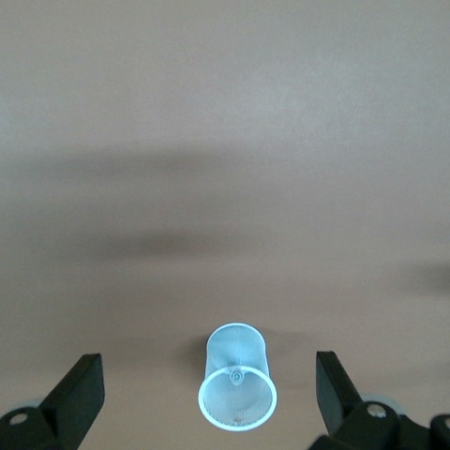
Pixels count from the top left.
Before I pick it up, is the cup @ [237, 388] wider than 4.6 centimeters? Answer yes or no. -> Yes
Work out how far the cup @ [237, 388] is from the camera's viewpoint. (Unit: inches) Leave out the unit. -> 19.1
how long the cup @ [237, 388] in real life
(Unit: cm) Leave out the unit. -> 12.8
